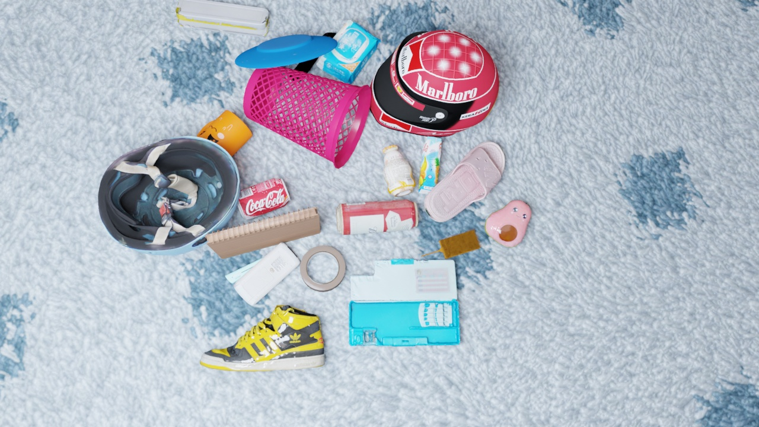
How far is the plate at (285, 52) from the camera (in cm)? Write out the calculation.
Opposite edges: (235, 63), (337, 42)
True size across the view ≈ 22.4 cm
Size in pixels = sqrt((337 - 235)^2 + (63 - 42)^2) = 104 px
Focal length ≈ 540 px
Depth = focal length * true size / size in pixels = 540 * 22.4 / 104 = 116.3 cm
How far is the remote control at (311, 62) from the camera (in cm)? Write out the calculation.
Opposite edges: (328, 32), (301, 71)
True size across the view ≈ 11.0 cm
Size in pixels = sqrt((328 - 301)^2 + (71 - 32)^2) = 47 px
Depth = focal length * true size / size in pixels = 540 * 11.0 / 47 = 126.4 cm
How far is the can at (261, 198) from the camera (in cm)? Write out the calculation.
Opposite edges: (239, 207), (287, 190)
True size across the view ≈ 10.7 cm
Size in pixels = sqrt((287 - 239)^2 + (207 - 190)^2) = 51 px
Depth = focal length * true size / size in pixels = 540 * 10.7 / 51 = 113.3 cm
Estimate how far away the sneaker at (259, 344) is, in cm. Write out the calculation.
Opposite edges: (202, 355), (323, 348)
True size across the view ≈ 23.8 cm
Size in pixels = sqrt((323 - 202)^2 + (355 - 348)^2) = 121 px
Depth = focal length * true size / size in pixels = 540 * 23.8 / 121 = 106.2 cm
